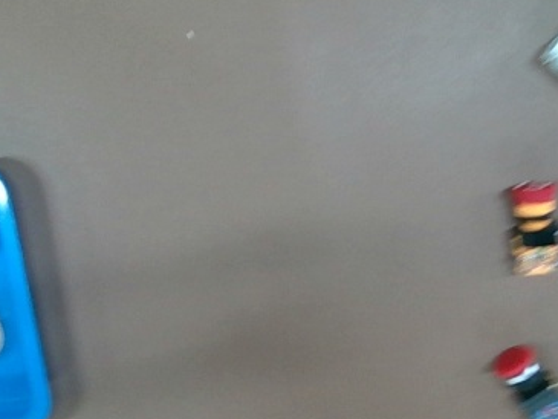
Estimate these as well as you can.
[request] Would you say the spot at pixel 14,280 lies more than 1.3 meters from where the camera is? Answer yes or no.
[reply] No
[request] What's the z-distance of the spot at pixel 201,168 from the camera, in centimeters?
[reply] 55.1
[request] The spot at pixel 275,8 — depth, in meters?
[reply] 0.528
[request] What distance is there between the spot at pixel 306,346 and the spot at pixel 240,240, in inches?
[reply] 4.7
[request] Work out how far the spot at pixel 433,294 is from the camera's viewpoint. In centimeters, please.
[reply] 53.6
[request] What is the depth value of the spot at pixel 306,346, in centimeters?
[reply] 55.8
